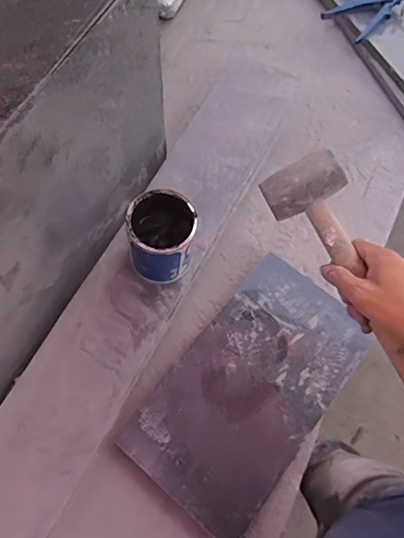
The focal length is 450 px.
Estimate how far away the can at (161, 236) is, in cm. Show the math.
Edges: (162, 188), (162, 284)
Actual span ≈ 14.7 cm
Apparent span = 284 − 188 = 96 px
Depth = focal length × actual span ÷ apparent span = 450 × 14.7 ÷ 96 = 68.9 cm
